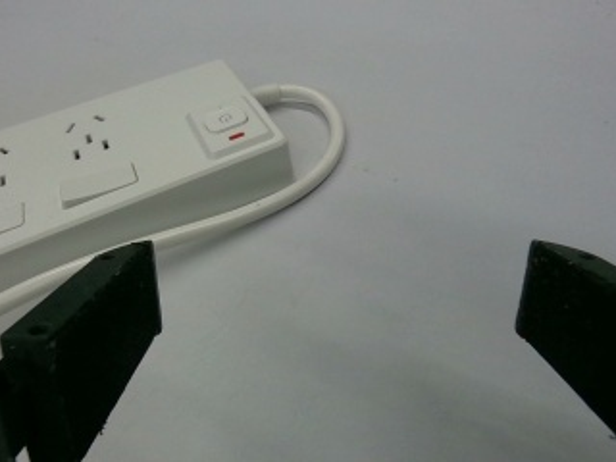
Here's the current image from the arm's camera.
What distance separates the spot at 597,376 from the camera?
7.5 cm

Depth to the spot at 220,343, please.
14.1 cm

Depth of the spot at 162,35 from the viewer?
30.2 cm

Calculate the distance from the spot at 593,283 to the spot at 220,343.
10.8 cm

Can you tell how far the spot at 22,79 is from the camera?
27.8 cm

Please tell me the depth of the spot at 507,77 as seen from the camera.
22.8 cm

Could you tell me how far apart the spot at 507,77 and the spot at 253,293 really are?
18.3 cm

